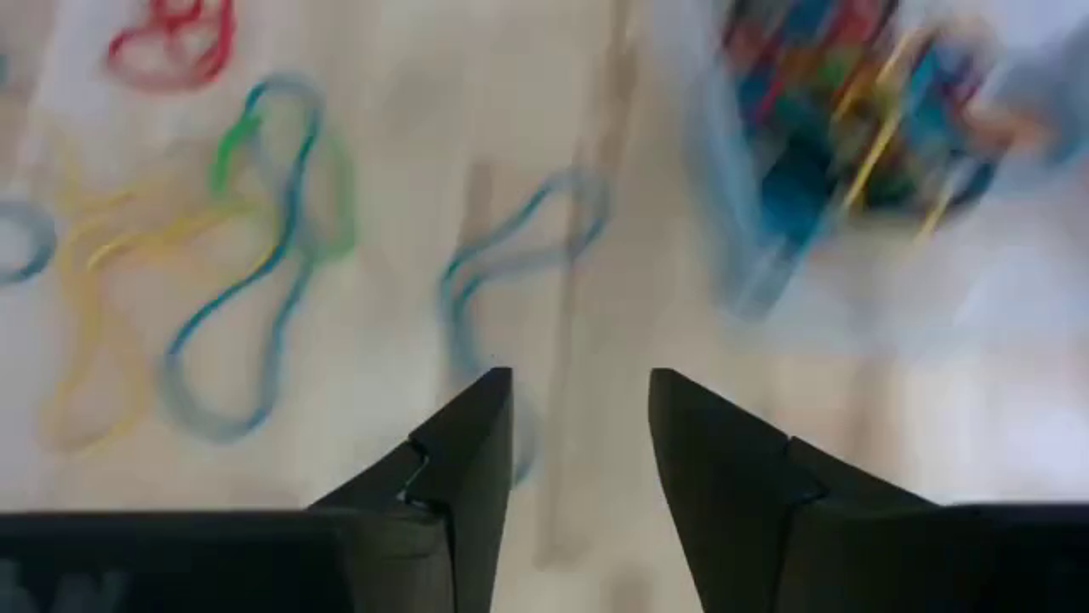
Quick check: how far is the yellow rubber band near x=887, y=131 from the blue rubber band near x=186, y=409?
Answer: Estimated: 28 centimeters.
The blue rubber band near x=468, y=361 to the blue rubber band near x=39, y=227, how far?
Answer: It's about 17 centimeters.
